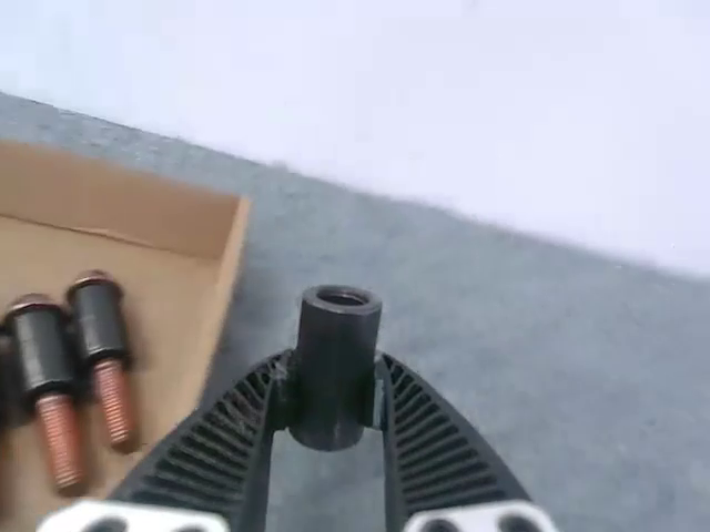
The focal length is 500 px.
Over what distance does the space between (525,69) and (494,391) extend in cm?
27.9

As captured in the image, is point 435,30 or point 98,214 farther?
point 435,30

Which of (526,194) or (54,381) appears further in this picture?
(526,194)

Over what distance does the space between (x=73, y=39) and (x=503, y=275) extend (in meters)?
0.419

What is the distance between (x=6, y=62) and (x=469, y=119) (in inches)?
16.04

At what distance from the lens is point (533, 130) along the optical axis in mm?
467

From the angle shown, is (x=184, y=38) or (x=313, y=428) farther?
(x=184, y=38)

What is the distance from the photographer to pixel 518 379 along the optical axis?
34.6 cm

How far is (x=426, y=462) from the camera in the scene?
0.288 feet

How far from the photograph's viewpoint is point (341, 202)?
479 mm

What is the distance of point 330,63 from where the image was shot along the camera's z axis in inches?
16.99

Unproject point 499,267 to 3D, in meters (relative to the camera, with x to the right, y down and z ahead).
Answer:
(0.126, 0.001, 0.466)

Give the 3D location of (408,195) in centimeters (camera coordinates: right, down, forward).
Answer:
(4.5, -7.3, 51.1)

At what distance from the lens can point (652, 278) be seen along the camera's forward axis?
0.522 metres

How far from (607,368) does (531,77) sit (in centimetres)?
25.2

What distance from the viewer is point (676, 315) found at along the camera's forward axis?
1.565 ft

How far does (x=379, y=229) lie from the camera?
0.460 metres
